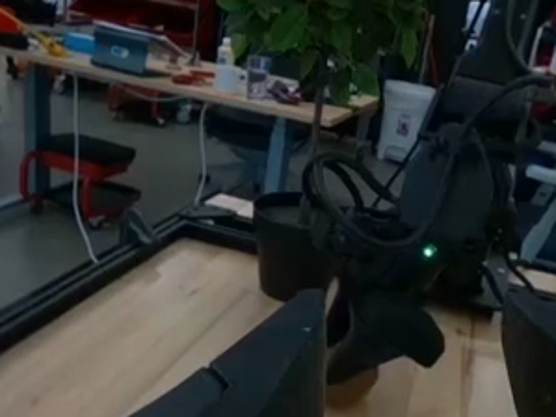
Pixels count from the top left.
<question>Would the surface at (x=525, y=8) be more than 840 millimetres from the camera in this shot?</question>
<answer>No.</answer>
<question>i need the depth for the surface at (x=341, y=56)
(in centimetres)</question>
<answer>56.5 centimetres.</answer>
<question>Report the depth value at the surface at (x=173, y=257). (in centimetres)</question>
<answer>76.4 centimetres.</answer>
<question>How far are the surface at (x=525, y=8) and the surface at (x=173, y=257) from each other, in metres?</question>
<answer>0.491 metres.</answer>
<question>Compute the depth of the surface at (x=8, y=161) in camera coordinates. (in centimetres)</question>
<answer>358.7 centimetres.</answer>
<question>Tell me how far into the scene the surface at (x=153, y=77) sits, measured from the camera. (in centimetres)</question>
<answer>240.5 centimetres.</answer>
